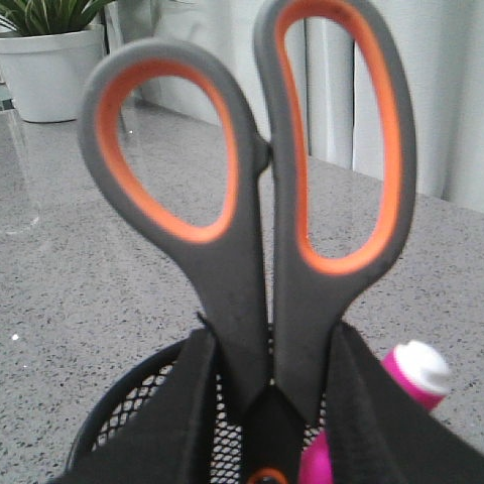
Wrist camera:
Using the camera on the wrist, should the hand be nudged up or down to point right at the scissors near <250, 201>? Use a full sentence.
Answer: In the camera picture, the jaws need to travel toward the scissors near <250, 201> by going up.
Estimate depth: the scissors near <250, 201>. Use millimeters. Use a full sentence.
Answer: In this image, the depth of the scissors near <250, 201> is roughly 98 mm.
